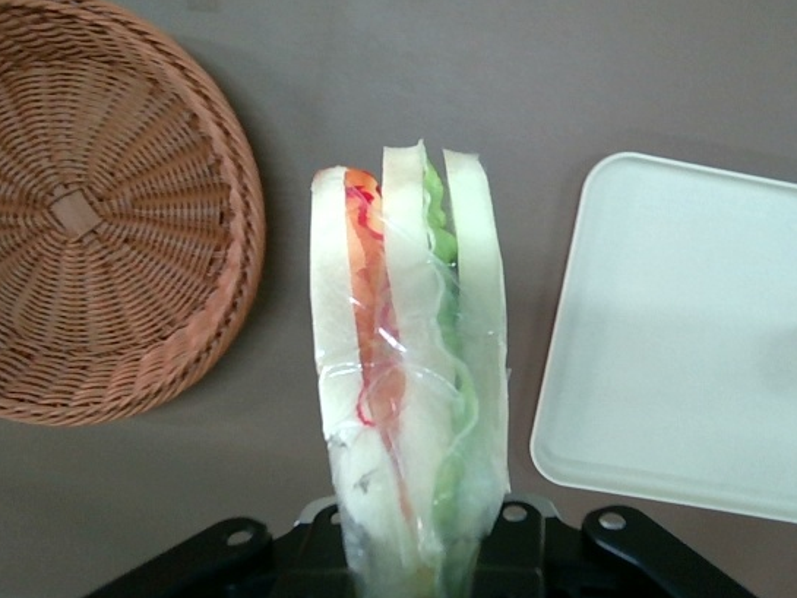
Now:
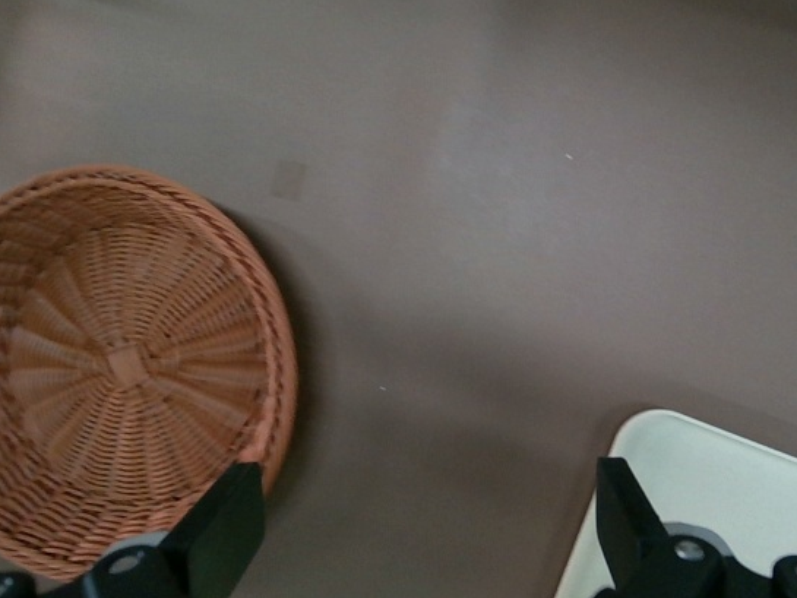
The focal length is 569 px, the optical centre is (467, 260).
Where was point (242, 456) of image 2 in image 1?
[220, 280]
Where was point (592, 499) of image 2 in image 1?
[569, 253]
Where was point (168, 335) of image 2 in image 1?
[112, 173]
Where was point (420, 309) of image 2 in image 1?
[370, 101]
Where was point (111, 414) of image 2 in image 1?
[72, 267]
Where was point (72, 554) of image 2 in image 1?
[71, 401]
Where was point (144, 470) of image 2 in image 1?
[121, 316]
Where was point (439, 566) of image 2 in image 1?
hidden
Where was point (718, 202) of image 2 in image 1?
out of view
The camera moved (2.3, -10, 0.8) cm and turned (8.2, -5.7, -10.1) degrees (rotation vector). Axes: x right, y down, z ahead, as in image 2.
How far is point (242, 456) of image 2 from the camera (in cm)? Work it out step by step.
In image 1: (220, 280)
Lens distortion: small
Corrected for the turn = (220, 280) rotated by (-8.2, 5.7, 10.1) degrees = (276, 322)
Disparity in y = 322 - 456 = -134 px
Pixels from centre = 322 - 260 = 62 px
Depth = (focal length · move down - pixels from centre · move ahead) / disparity = (569 · (-10) - 62 · 0.8) / (-134) = (-5690 - 49.6) / (-134) = -5739.6 / (-134) = 42.8 cm
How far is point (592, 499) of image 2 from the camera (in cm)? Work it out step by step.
In image 1: (569, 253)
Lens distortion: small
Corrected for the turn = (569, 253) rotated by (-8.2, 5.7, 10.1) degrees = (622, 359)
Disparity in y = 359 - 499 = -140 px
Pixels from centre = 359 - 260 = 99 px
Depth = (focal length · move down - pixels from centre · move ahead) / disparity = (569 · (-10) - 99 · 0.8) / (-140) = (-5690 - 79.2) / (-140) = -5769.2 / (-140) = 41.2 cm
